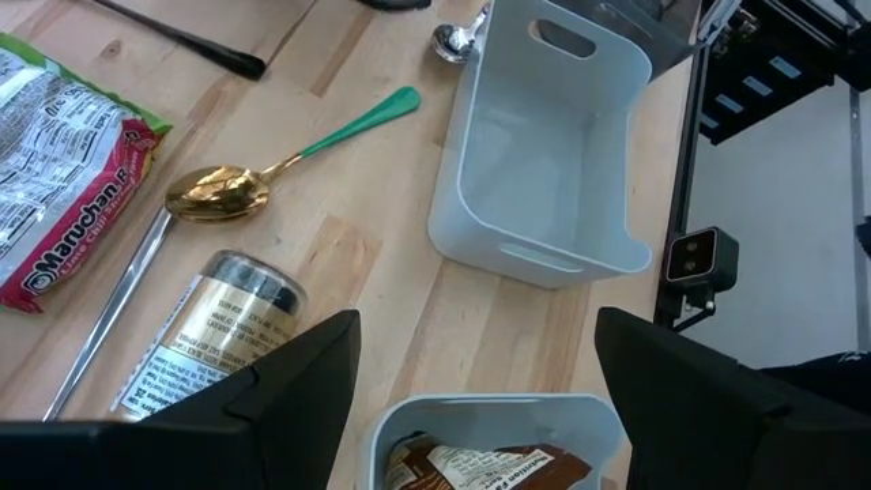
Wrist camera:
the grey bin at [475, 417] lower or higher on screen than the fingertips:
Lower.
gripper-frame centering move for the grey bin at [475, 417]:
1.1 cm right, then 12.4 cm down.
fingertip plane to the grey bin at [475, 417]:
11.1 cm.
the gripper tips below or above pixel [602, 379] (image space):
Above.
